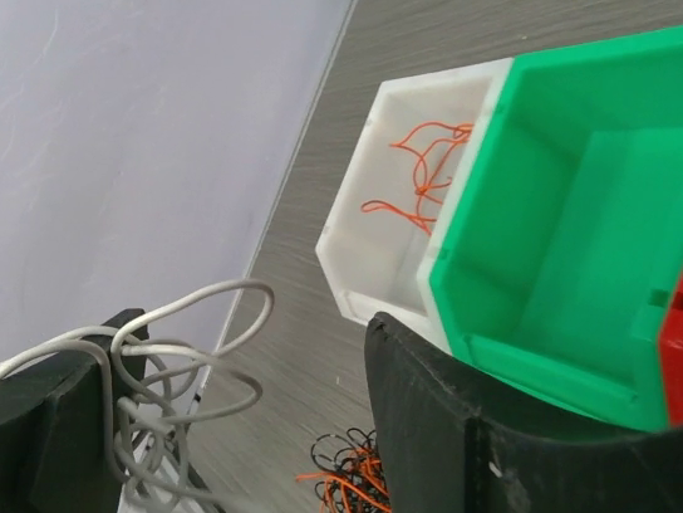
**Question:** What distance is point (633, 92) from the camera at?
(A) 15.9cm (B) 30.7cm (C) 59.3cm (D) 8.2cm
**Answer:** B

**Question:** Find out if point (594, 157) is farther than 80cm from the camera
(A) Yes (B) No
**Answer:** B

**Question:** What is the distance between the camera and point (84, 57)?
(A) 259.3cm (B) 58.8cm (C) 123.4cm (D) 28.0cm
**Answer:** B

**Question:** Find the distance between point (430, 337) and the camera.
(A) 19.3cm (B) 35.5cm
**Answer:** B

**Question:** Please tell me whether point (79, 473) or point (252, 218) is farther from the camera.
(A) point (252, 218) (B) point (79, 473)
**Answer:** A

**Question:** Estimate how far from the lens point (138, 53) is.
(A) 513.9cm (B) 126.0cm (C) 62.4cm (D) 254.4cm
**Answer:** C

